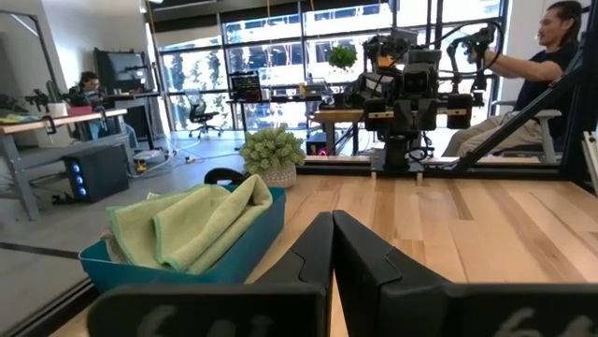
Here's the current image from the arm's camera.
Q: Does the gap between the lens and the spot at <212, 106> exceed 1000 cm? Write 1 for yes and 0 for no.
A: 0
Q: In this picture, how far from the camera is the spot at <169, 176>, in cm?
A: 348.6 cm
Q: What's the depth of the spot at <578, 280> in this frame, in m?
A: 0.356 m
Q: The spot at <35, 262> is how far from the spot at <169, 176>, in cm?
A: 160.1 cm
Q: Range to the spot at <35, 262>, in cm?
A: 200.6 cm
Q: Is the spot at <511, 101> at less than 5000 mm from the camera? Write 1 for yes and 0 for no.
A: 1
